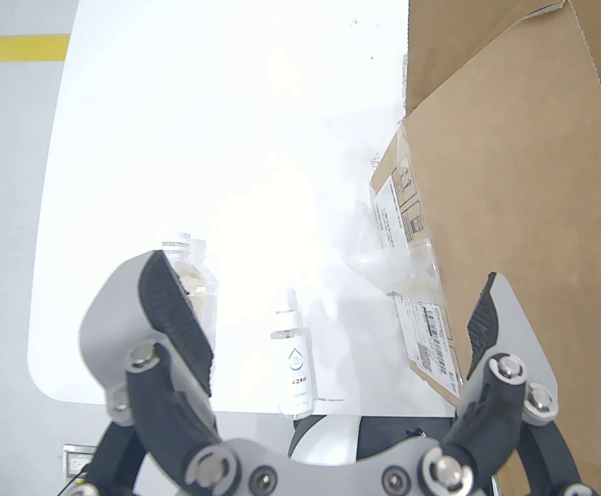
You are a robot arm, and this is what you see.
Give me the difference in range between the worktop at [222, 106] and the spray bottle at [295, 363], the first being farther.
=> Just about 0.073 metres.
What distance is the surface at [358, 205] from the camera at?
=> Approximately 0.388 metres.
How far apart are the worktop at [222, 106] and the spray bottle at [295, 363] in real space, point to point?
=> Best guess: 0.323 metres.
